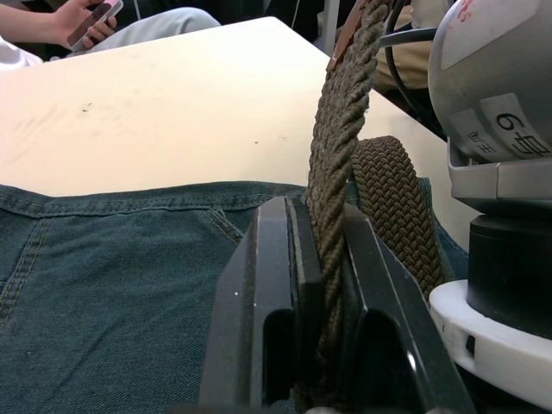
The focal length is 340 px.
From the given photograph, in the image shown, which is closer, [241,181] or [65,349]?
[65,349]

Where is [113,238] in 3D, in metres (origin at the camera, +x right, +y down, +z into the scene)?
(-0.108, 0.024, 0.229)

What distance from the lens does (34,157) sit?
31.5 centimetres

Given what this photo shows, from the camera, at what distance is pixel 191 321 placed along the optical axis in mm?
187

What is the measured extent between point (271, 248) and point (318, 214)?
11 millimetres

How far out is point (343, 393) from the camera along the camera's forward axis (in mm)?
61

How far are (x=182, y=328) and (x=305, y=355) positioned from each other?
141 mm

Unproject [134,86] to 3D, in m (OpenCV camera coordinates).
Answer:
(-0.169, -0.143, 0.415)

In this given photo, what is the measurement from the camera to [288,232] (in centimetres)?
6.9

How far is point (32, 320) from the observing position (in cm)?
18.8

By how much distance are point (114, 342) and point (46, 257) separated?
8.3cm

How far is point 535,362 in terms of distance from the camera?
6.7 cm

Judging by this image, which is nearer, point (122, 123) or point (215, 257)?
point (215, 257)

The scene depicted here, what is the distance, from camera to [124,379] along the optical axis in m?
0.165

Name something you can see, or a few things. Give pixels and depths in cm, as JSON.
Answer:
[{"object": "denim", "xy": [112, 285], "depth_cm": 20.4}]

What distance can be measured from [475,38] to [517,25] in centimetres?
1.2

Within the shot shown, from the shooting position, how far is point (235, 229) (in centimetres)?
23.2
